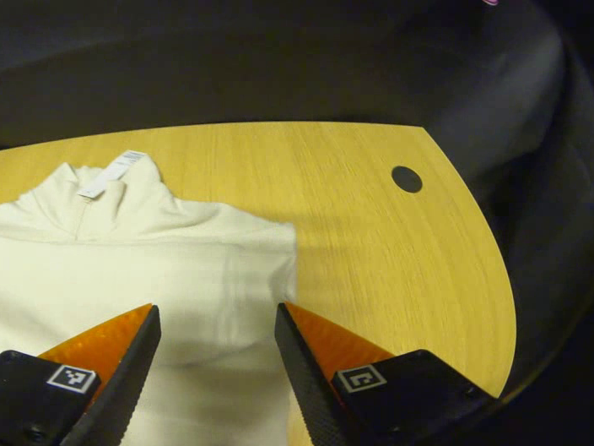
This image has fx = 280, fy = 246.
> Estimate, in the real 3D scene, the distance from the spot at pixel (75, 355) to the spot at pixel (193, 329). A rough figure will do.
roughly 0.15 meters
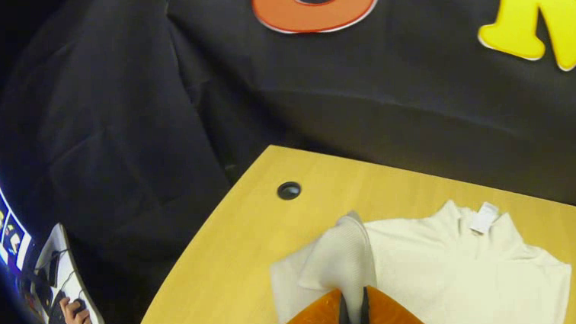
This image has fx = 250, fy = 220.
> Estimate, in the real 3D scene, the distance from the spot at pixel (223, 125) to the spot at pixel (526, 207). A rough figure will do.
roughly 0.82 meters
